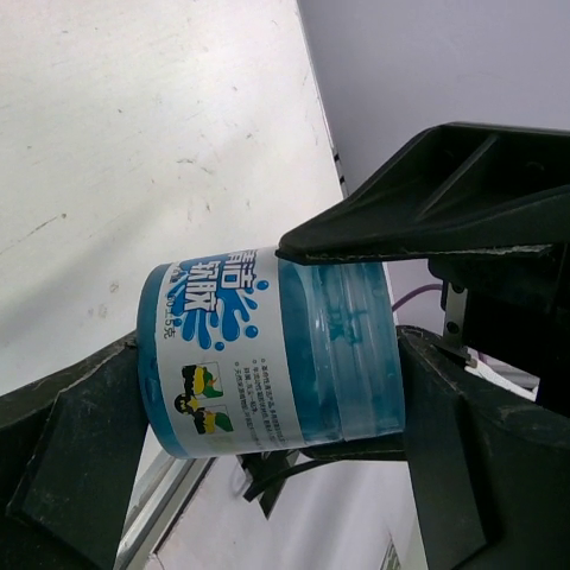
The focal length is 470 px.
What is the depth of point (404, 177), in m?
0.148
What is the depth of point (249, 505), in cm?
38.6
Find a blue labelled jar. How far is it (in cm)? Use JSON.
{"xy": [282, 361], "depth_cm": 11.9}
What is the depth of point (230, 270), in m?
0.131
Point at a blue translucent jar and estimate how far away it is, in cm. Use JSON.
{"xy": [340, 337], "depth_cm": 11.8}
